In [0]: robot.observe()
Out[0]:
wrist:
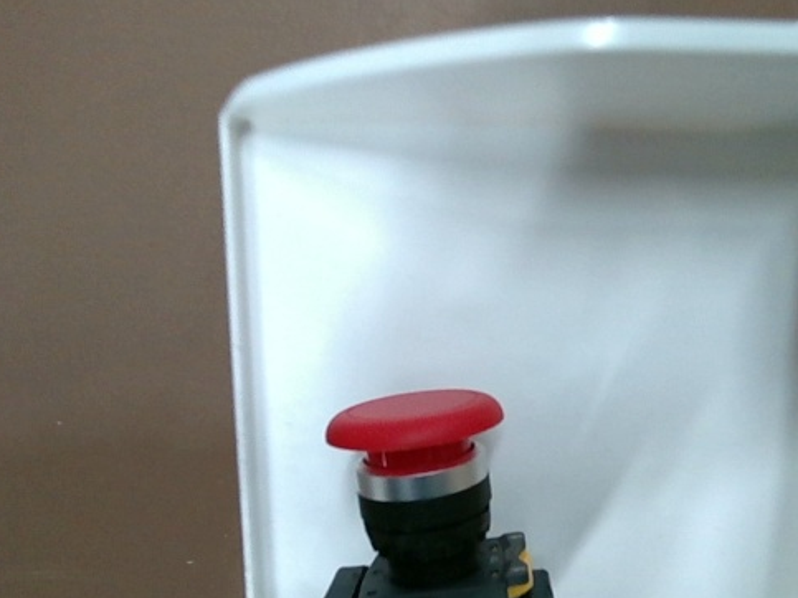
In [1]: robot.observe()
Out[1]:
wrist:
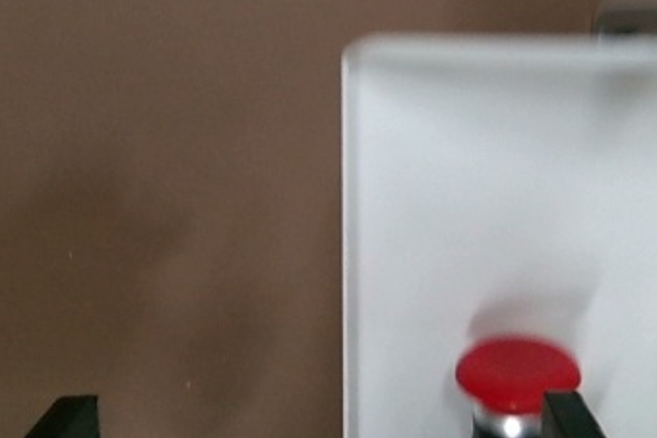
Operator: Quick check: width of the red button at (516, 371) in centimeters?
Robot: 3.7 centimeters.
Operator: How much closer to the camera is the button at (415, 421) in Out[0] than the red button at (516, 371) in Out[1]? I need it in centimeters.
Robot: 9.5 centimeters.
